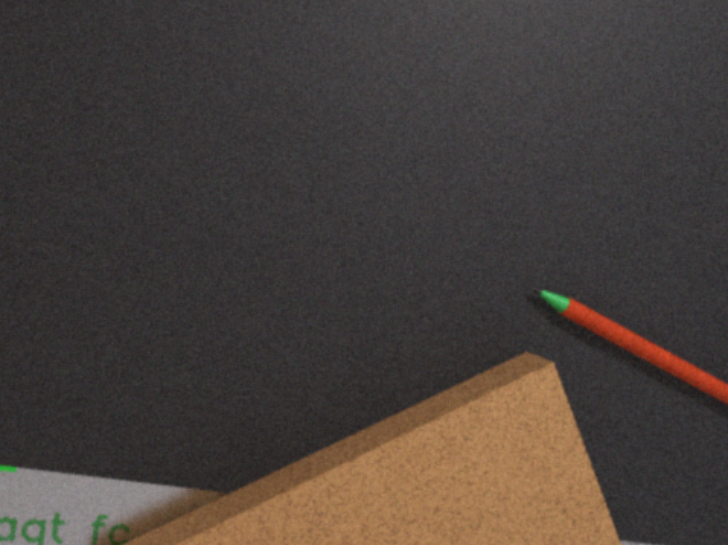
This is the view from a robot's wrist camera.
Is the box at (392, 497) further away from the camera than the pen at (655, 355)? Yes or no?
No

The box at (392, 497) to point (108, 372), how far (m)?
Approx. 0.114 m

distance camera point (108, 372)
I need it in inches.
Approx. 9.5 in

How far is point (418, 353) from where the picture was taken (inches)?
Approx. 10.3 in

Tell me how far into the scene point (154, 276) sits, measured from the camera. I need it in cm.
Approx. 24.3 cm

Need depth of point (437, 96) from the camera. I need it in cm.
Approx. 25.8 cm

